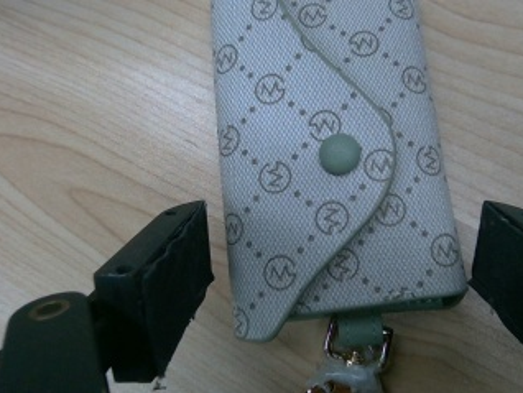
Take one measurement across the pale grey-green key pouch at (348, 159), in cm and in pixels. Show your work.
Physical size ≈ 5.9 cm
Edges: (222, 172), (440, 151)
Size in pixels = √((440 - 222)² + (172 - 151)²) = 219 px
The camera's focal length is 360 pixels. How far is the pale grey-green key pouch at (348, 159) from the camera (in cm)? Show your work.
Distance from the camera = focal length · physical size / size in pixels = 360 · 5.9 / 219 = 9.7 cm
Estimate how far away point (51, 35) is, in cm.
12.9
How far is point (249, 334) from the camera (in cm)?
9.1
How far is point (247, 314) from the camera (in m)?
0.091
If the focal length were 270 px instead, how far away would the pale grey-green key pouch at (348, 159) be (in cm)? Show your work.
Distance from the camera = focal length · physical size / size in pixels = 270 · 5.9 / 219 = 7.3 cm
